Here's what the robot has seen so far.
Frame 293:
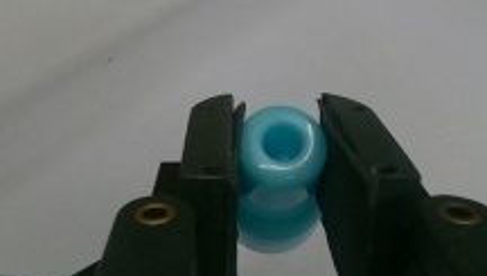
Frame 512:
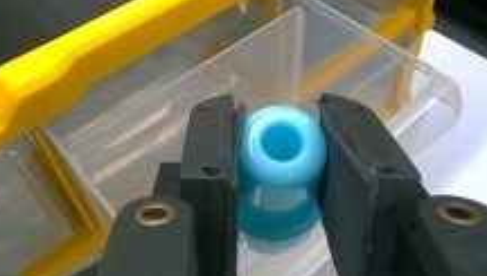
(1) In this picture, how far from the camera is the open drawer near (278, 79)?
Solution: 226 millimetres
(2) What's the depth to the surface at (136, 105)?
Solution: 179 millimetres
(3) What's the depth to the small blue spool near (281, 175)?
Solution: 92 millimetres
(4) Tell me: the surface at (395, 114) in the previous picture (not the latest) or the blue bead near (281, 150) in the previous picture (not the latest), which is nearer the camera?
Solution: The blue bead near (281, 150) in the previous picture (not the latest)
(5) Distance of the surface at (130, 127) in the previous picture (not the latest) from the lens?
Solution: 189 millimetres
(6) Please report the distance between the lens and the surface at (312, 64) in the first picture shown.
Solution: 224 millimetres
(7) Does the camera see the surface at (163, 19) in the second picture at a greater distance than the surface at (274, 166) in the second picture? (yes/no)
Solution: Yes
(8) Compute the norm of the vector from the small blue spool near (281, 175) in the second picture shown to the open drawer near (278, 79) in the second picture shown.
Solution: 139 millimetres
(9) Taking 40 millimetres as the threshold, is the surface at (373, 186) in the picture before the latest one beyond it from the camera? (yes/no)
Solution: Yes
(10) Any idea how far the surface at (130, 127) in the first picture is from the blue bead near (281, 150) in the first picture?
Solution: 105 millimetres
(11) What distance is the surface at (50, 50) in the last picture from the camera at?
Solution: 160 millimetres
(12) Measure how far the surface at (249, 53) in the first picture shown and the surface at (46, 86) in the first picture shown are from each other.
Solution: 89 millimetres
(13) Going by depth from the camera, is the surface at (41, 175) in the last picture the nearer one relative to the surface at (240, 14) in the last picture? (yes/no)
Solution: Yes
